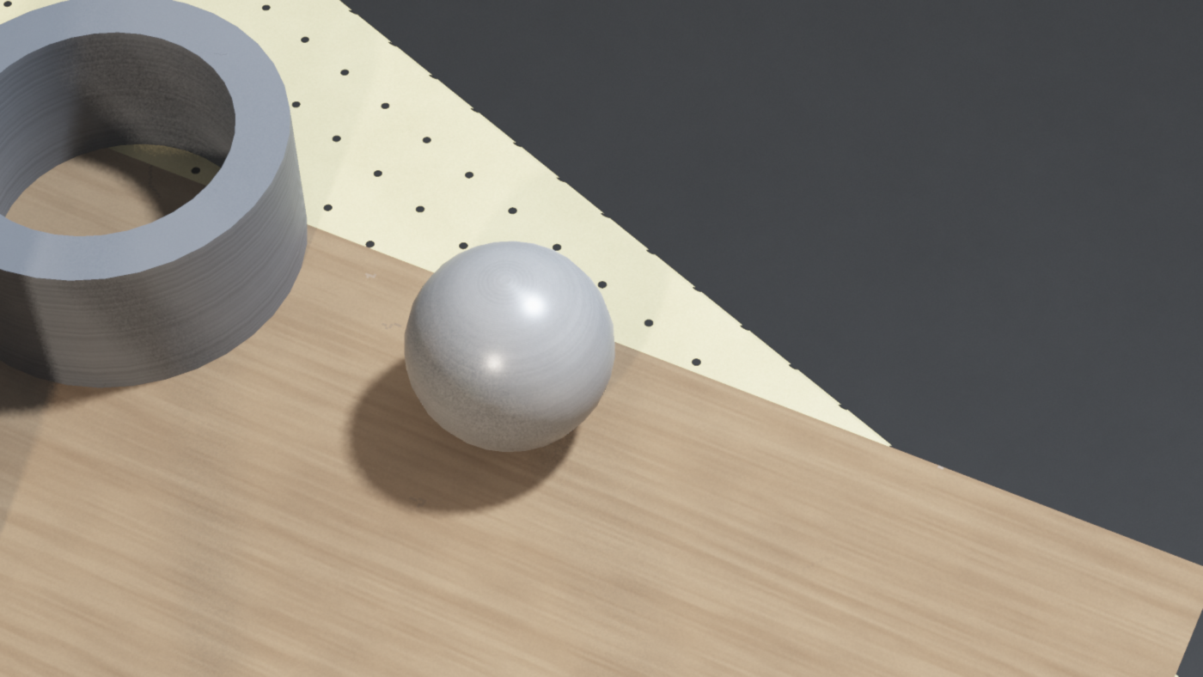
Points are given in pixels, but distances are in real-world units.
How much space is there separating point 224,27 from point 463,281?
4.84 inches

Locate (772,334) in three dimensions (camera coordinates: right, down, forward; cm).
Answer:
(12.3, -0.3, 187.2)

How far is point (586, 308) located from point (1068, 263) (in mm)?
1274

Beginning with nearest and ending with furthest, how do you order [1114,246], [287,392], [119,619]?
[119,619] → [287,392] → [1114,246]

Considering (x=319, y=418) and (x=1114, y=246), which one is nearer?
(x=319, y=418)

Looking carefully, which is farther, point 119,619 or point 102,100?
point 102,100

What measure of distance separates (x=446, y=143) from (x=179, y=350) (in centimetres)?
11.2

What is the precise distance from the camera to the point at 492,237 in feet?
2.496

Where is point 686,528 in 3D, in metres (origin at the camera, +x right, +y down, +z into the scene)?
(0.023, 0.051, 0.698)

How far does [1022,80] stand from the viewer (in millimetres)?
2020

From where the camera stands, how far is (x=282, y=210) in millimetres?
725

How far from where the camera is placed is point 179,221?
703 millimetres

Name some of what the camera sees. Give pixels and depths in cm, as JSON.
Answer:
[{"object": "ball", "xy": [509, 346], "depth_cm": 67.2}]

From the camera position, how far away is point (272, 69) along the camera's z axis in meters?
0.737

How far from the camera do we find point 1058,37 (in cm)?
204.8

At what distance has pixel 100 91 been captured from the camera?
76.5 cm

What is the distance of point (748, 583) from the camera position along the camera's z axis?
0.687 metres
